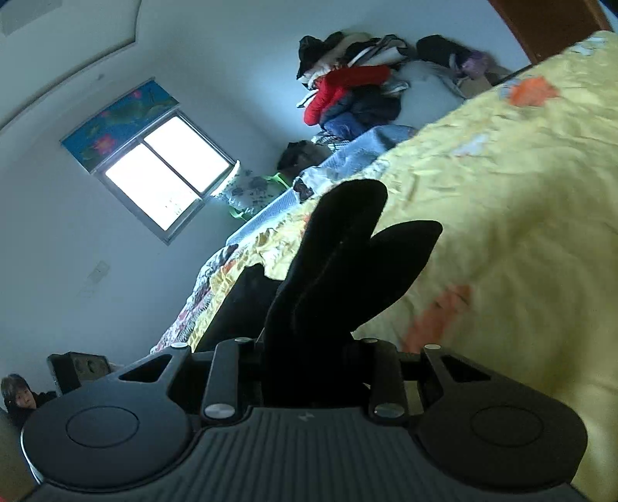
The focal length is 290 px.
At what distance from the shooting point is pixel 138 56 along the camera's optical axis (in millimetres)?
2137

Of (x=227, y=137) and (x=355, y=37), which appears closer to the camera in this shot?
(x=355, y=37)

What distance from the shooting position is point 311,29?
6.041ft

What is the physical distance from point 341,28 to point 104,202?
2.416 metres

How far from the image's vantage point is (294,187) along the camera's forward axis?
109.9cm

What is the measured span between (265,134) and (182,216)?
1326 mm

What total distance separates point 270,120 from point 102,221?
193.4 cm

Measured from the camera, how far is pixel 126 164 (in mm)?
2143

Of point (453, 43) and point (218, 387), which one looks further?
point (453, 43)

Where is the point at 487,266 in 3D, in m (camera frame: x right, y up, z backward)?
(0.157, -0.005, -0.218)

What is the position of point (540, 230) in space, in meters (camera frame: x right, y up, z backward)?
(0.196, 0.025, -0.185)

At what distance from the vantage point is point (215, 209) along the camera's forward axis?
2.498 meters

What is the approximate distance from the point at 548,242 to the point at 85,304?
8.245 ft

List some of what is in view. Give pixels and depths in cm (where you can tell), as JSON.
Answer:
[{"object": "pants", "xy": [340, 270], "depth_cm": 10.2}, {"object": "bright window", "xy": [166, 174]}, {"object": "bedspread", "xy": [522, 193], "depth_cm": 22.5}]

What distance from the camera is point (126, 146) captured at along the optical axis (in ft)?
7.088

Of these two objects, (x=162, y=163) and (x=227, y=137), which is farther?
(x=227, y=137)

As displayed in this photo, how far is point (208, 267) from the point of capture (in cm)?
143.7

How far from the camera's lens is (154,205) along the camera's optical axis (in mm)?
2227
